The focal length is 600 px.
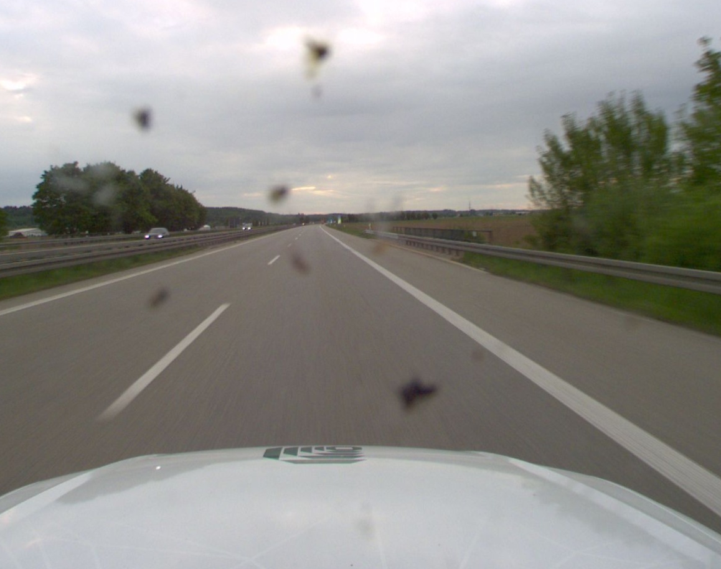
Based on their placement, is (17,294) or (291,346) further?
(17,294)

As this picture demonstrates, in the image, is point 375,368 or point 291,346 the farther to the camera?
point 291,346

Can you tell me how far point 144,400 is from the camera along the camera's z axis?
527 centimetres

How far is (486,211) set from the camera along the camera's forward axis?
2756 centimetres

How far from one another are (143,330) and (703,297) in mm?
8163

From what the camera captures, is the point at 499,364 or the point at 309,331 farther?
the point at 309,331

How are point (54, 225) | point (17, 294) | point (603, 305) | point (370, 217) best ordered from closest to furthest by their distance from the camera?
point (603, 305)
point (17, 294)
point (370, 217)
point (54, 225)

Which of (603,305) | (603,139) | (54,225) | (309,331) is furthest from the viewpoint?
(54,225)

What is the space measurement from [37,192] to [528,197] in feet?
199

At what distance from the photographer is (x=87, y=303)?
11758 millimetres

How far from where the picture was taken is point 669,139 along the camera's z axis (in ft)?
87.4

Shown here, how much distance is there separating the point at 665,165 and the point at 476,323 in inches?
798

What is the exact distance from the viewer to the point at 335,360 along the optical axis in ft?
22.3

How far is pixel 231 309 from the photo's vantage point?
10.9 metres

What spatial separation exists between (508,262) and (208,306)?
394 inches

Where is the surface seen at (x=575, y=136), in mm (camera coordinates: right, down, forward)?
(9039, -6308, 26195)

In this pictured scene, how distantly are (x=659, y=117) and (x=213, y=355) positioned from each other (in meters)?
24.8

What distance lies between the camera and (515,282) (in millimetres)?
15871

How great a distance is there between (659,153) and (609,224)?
841 cm

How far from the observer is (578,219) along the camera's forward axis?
20289 millimetres

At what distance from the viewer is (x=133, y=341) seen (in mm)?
7888

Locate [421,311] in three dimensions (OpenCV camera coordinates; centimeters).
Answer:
(98, 43, 1052)

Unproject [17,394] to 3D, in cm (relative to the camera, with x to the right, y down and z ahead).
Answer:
(-314, 99, 536)
